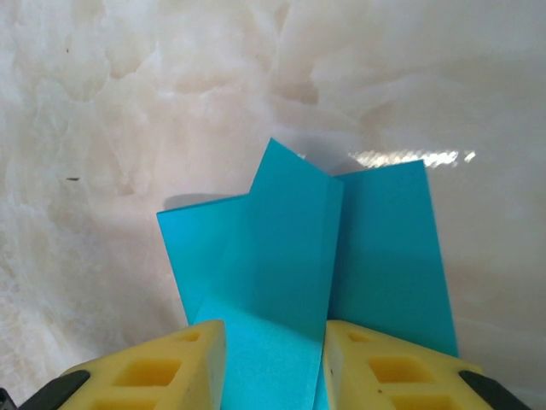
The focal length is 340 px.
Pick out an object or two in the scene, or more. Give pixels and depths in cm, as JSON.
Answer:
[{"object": "paper", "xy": [290, 248], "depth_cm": 9.2}]

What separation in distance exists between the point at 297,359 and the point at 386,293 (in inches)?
1.41

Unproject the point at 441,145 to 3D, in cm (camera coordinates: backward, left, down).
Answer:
(-6.9, -3.5, -1.3)

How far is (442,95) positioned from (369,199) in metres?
0.027

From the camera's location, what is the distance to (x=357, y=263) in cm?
8.5

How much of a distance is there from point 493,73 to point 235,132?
6.4 cm

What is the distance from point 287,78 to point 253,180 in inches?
1.13

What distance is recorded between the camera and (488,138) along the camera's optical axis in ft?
0.211

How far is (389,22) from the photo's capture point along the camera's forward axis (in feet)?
0.228

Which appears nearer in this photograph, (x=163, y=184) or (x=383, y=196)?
(x=383, y=196)

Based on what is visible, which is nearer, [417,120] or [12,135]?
[417,120]

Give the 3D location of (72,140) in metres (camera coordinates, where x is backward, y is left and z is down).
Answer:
(-0.151, 0.091, -0.031)

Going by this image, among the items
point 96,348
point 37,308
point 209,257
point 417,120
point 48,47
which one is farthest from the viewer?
point 37,308

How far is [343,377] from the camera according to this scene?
0.227ft

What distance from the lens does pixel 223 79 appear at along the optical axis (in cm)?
9.6

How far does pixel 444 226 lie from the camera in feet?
0.236

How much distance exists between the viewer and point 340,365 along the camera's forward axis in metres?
0.072

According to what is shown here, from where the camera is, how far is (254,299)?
103mm
